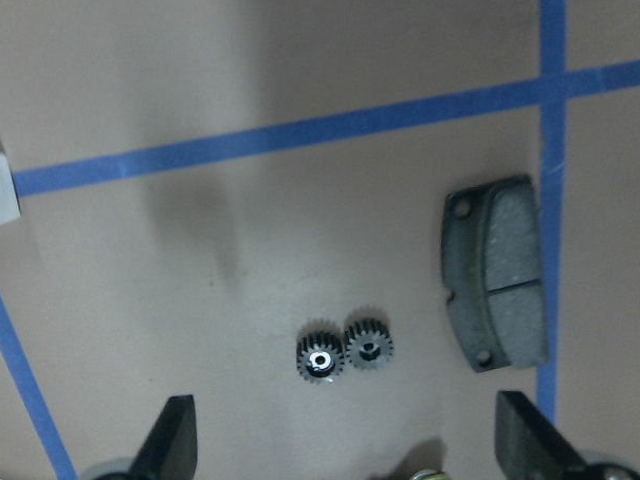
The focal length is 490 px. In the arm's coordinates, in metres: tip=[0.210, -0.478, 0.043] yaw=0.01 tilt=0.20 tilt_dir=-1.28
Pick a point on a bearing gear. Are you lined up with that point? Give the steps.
Bearing gear: at (368, 346)
Spot straight below the gripper: (324, 312)
Gap right in the picture ≈ 0.020 m
Gap up in the picture ≈ -0.016 m
Picture right, in the arm's axes = (cos(yaw), sin(yaw)) = (cos(0.01), sin(0.01)) = (1.000, 0.010)
Picture up, in the arm's axes = (-sin(yaw), cos(yaw)) = (-0.010, 1.000)
Move = gap right × picture right + gap up × picture up = 0.020 × (1.000, 0.010) + (-0.016) × (-0.010, 1.000) = (0.020, -0.016) m
Goal = tip + move = (0.210, -0.478) + (0.020, -0.016) = (0.230, -0.494) m
Length of the move = √(0.020² + (-0.016)²) = 0.026 m
Lined up (within 0.02 m)? 0.026 ≥ 0.02, so no
